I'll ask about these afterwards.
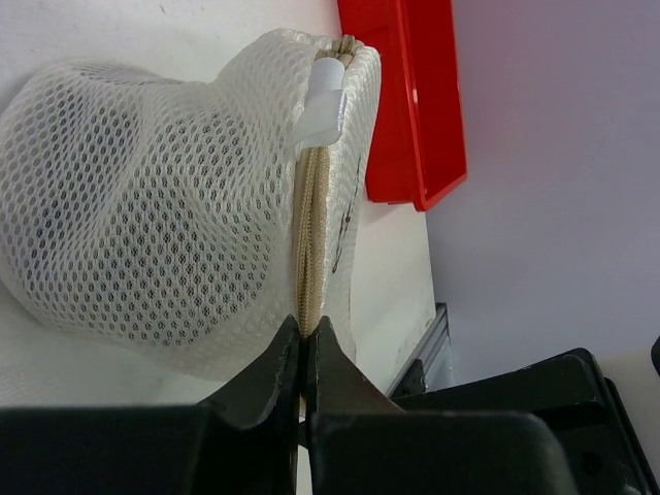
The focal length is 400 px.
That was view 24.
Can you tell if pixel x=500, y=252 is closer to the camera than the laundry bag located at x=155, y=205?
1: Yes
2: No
2

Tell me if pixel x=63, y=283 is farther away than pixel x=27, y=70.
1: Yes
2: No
2

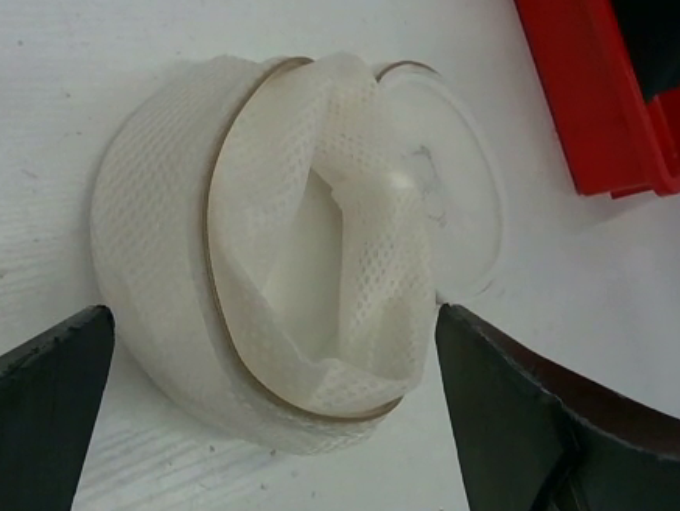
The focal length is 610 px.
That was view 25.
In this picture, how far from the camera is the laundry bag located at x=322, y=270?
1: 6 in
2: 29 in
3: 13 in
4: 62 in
3

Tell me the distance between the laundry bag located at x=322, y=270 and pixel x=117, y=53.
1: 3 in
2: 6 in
2

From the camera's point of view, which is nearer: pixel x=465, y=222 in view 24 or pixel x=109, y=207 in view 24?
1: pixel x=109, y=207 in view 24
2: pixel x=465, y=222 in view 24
1

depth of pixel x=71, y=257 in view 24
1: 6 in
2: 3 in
1

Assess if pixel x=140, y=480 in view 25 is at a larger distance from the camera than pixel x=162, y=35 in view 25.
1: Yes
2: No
2

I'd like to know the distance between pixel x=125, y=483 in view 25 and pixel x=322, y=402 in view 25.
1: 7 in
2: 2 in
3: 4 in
3

